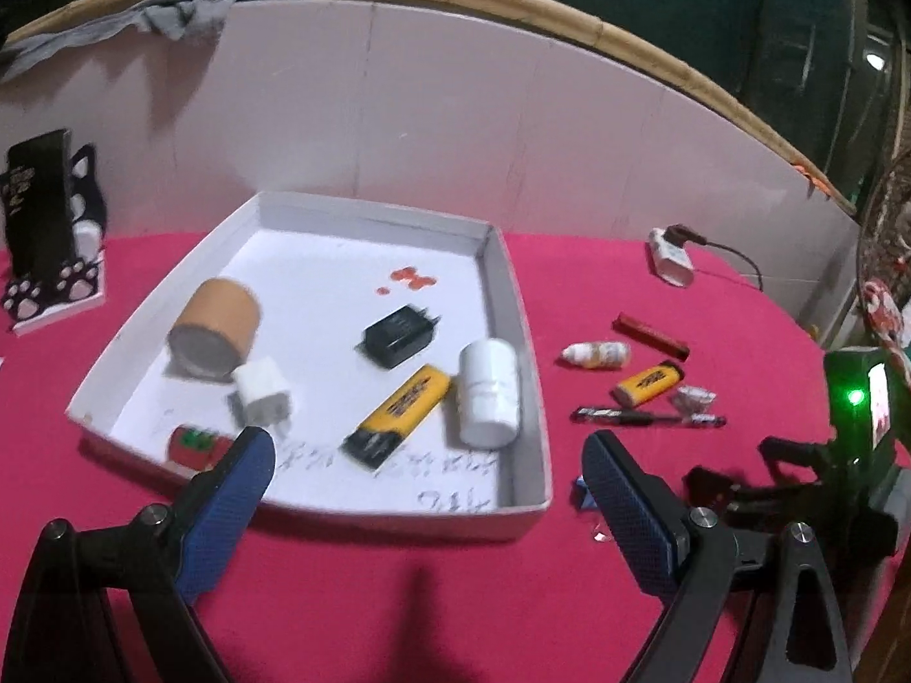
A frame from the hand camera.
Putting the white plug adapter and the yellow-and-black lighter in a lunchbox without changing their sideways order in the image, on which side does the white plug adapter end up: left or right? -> left
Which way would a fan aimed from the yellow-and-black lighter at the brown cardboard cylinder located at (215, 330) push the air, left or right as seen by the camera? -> left
